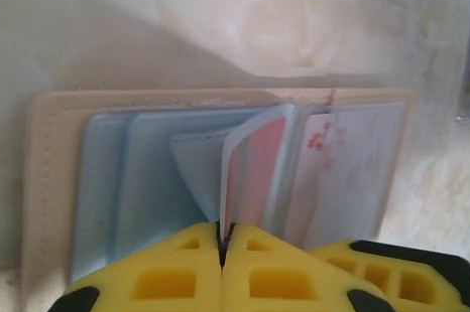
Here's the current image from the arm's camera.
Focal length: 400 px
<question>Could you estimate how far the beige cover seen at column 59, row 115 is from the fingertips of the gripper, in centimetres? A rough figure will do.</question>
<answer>approx. 5 cm</answer>
